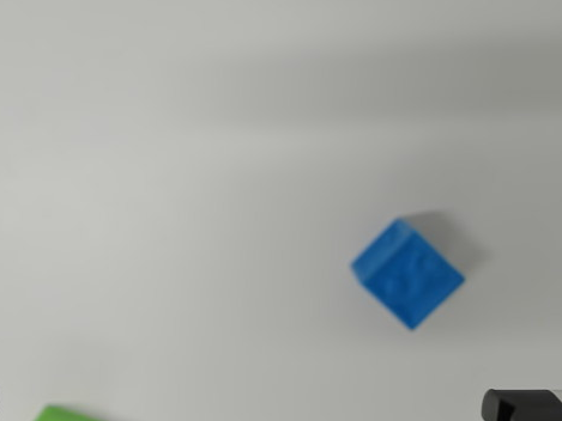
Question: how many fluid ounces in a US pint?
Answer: There are 16 US fluid ounces in a US pint.

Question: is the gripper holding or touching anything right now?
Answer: No, the visible gripper part at the bottom right isn't holding or touching any object.

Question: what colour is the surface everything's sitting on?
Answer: Light grey

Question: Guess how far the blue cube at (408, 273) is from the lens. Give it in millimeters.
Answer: 410 mm

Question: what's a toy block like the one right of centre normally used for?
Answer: Stacking and building

